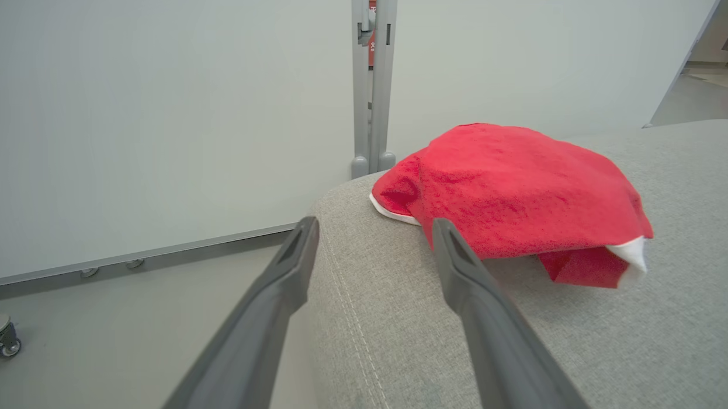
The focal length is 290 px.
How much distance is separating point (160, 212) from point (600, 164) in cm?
70.3

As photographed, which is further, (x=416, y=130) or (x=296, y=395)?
(x=416, y=130)

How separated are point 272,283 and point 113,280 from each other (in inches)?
32.10

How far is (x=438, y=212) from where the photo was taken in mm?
203

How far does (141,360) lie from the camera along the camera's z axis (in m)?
0.51

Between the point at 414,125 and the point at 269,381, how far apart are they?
0.64 m

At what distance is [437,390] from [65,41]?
62.9 cm

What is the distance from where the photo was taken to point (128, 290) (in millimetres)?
631

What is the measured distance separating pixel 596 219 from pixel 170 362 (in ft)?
2.16

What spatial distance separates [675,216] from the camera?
27.3cm

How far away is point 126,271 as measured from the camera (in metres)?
0.67

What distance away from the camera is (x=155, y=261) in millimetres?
702

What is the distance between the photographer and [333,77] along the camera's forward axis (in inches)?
21.28

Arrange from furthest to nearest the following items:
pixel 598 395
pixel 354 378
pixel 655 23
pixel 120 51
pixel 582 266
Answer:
pixel 655 23 > pixel 120 51 > pixel 354 378 > pixel 582 266 > pixel 598 395

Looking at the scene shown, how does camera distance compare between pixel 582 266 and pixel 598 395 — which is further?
pixel 582 266

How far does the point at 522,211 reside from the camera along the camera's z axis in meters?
0.18

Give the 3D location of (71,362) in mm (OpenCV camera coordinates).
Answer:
(-541, 293, 499)

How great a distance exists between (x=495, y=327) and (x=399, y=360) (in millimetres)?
154

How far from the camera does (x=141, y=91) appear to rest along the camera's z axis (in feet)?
1.49

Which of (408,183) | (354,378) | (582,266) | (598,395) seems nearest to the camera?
(598,395)

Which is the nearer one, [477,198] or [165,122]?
[477,198]

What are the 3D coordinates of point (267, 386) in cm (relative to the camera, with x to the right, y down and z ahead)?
(-2.3, 4.3, 6.6)

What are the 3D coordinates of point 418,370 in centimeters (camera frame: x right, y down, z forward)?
(3.6, 11.0, 18.8)
